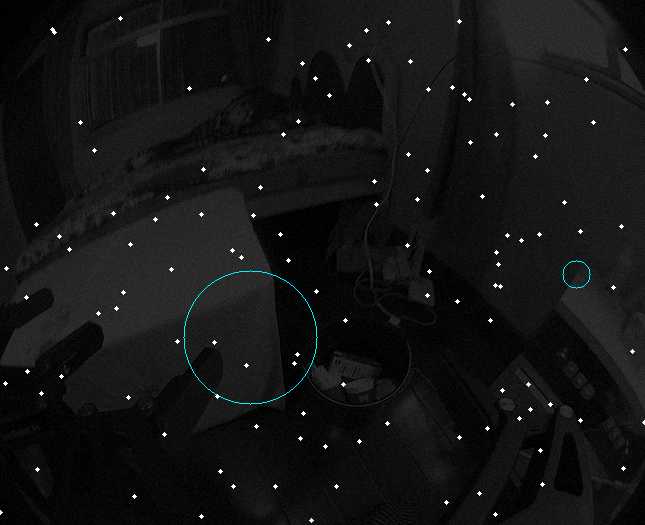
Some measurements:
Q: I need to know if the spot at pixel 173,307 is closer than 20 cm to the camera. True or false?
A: False
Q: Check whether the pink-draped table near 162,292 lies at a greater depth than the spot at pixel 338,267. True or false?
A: False
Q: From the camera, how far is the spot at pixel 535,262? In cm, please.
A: 58.5 cm
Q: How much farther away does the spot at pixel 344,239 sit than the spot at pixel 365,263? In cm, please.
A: 17.7 cm
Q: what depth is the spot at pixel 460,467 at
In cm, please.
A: 45.8 cm
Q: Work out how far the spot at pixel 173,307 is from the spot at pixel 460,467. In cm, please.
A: 79.2 cm
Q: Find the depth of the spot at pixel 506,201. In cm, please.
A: 62.6 cm
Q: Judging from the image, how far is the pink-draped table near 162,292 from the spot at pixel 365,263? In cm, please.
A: 82.2 cm
